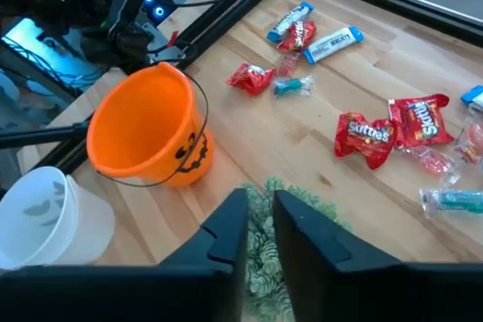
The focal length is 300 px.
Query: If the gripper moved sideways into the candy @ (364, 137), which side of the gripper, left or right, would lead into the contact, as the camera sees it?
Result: Right
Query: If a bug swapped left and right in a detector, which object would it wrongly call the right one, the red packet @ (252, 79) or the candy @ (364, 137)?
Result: The red packet
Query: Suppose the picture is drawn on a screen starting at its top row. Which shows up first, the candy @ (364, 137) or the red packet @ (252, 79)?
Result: The red packet
